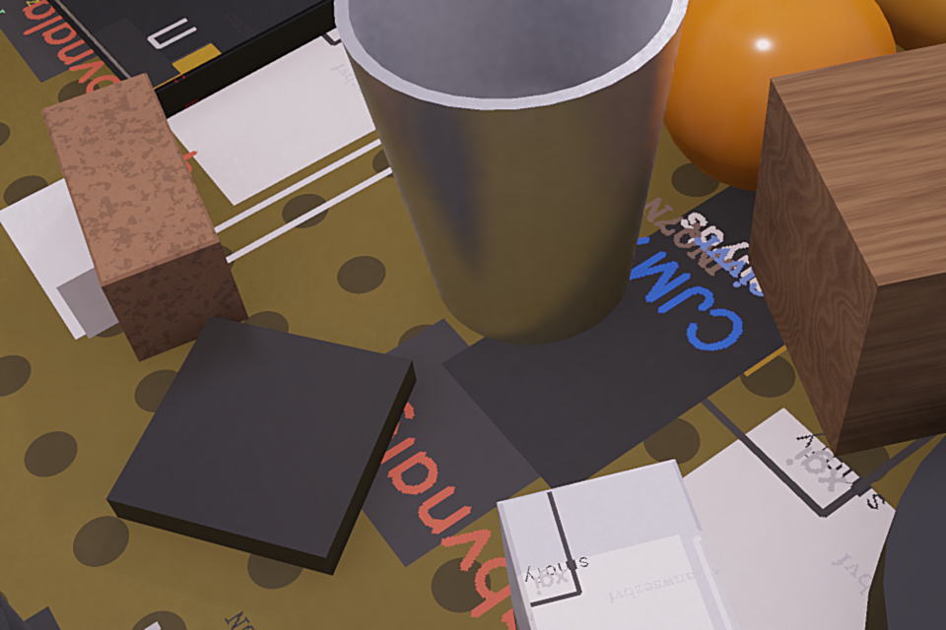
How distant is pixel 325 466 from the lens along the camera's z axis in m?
0.29

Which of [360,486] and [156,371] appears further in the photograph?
[156,371]

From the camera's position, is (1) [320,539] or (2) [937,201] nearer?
(2) [937,201]

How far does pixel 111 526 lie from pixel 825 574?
0.539ft

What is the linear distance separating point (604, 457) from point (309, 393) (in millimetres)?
73

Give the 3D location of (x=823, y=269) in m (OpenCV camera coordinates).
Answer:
(0.076, -0.010, 0.270)

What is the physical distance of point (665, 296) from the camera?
32.3 cm

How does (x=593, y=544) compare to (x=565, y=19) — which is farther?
(x=565, y=19)

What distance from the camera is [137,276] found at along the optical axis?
303 mm

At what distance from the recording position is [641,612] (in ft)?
0.60

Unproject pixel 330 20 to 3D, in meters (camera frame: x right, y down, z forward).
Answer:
(-0.046, -0.095, 0.400)

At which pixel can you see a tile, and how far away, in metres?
(266, 443), 0.295 metres

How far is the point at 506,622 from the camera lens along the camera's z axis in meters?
0.27

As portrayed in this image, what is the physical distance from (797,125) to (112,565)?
18.4 cm

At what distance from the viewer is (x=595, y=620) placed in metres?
0.18

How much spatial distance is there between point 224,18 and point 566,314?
0.533ft

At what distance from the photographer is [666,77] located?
260 mm

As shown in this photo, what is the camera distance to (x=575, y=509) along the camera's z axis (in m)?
0.20

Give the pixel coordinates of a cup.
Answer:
(522, 167)
